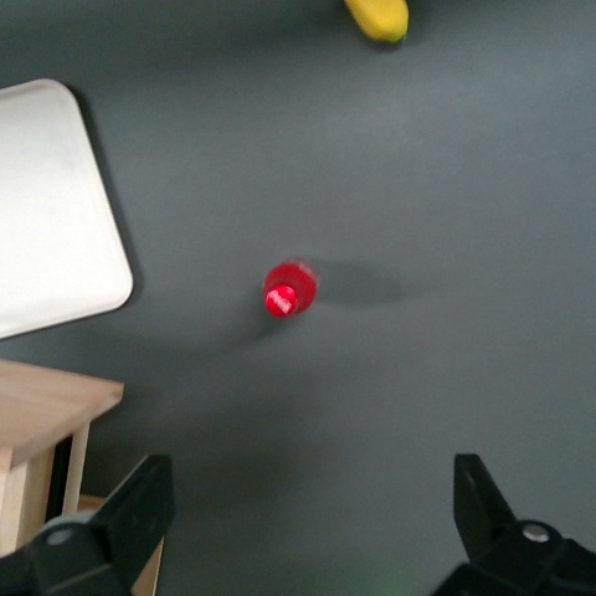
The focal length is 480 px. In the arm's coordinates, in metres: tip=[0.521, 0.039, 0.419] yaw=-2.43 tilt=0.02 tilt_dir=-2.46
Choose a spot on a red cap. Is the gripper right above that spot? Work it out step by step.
Red cap: pixel (287, 289)
Spot straight below the gripper: (324, 297)
Gap right in the image ≈ -0.029 m
Gap up in the image ≈ 0.029 m
Image right, in the arm's axes = (cos(yaw), sin(yaw)) = (cos(-2.43), sin(-2.43)) = (-0.757, -0.653)
Image up, in the arm's axes = (-sin(yaw), cos(yaw)) = (0.653, -0.757)
Move = gap right × image right + gap up × image up = -0.029 × (-0.757, -0.653) + 0.029 × (0.653, -0.757) = (0.041, -0.003) m
New position = tip + move = (0.521, 0.039) + (0.041, -0.003) = (0.562, 0.036) m
Length of the move = √(0.041² + (-0.003)²) = 0.041 m
Lined up (within 0.02 m)? 0.041 ≥ 0.02, so no
